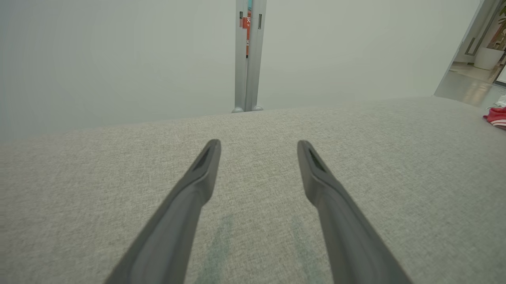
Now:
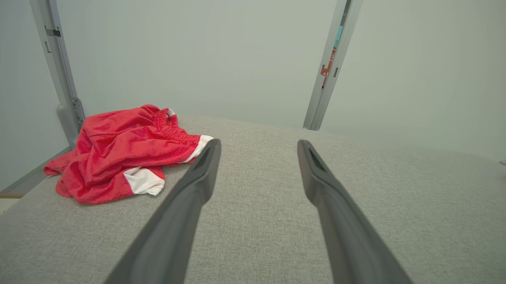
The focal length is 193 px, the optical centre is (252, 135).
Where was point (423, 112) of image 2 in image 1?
[362, 60]
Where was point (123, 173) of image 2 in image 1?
out of view
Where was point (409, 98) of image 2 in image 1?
[348, 46]
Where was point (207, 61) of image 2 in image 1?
[44, 32]
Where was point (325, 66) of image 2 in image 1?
[243, 14]
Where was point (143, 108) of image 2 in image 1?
out of view
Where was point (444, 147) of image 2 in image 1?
[384, 94]
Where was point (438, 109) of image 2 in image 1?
[375, 54]
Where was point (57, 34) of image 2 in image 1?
out of view
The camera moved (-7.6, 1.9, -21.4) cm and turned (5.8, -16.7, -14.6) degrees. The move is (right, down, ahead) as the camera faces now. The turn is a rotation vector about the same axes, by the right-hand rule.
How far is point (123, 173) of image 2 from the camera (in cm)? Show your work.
In image 1: out of view, so can't triangulate
Depth: about 23.9 cm
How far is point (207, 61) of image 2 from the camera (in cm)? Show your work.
In image 1: (44, 32)
Lens distortion: too large to triangulate
Depth: about 70.7 cm
